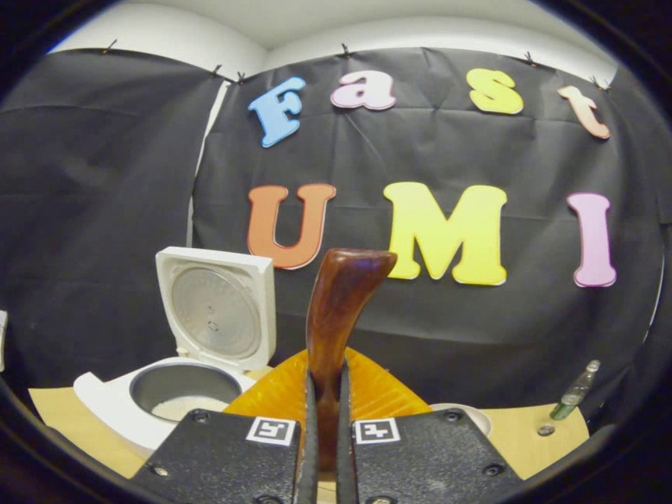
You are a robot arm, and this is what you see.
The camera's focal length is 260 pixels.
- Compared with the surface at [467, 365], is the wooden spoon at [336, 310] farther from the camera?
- No
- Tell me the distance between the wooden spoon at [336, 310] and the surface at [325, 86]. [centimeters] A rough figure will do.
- 103 centimeters
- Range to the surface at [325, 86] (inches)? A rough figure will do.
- 31 inches
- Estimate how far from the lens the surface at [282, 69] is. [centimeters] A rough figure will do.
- 82 centimeters
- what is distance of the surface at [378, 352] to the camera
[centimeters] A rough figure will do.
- 65 centimeters
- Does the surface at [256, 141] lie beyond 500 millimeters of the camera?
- Yes
